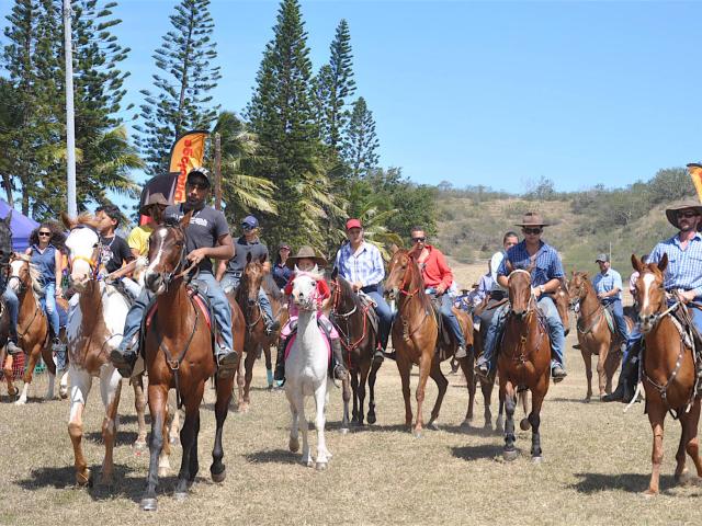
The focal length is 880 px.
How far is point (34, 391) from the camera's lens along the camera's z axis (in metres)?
17.2

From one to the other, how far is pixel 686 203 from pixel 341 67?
46.8 metres

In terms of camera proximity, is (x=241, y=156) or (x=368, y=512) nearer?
(x=368, y=512)

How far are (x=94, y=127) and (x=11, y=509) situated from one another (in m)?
27.0

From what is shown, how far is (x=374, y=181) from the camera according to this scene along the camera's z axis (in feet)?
240

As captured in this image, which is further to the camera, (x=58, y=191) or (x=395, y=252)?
(x=58, y=191)

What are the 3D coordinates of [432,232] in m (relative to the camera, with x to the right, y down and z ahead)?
(6.47, -2.39, 69.94)

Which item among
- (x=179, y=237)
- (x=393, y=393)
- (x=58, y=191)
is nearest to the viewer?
(x=179, y=237)

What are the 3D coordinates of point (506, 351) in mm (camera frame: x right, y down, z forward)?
(1943, 1105, 11062)

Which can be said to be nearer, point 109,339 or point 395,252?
point 109,339

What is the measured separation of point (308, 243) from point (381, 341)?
3121 cm

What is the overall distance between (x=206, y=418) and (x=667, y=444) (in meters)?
6.91

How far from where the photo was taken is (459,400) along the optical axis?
18.0 meters

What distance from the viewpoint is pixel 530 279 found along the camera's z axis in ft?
34.8

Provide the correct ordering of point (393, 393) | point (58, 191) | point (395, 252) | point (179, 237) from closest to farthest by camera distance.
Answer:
point (179, 237) < point (395, 252) < point (393, 393) < point (58, 191)

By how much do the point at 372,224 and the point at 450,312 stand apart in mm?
39306

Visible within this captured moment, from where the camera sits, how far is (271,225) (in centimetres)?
4341

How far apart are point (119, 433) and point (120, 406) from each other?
2953 millimetres

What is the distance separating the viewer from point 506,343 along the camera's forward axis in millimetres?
11039

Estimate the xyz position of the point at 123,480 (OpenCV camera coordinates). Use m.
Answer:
(-2.40, 2.29, 9.31)

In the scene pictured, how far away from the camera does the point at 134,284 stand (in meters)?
10.3

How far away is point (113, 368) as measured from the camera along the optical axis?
30.1 ft

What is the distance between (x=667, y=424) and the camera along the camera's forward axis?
14523 millimetres
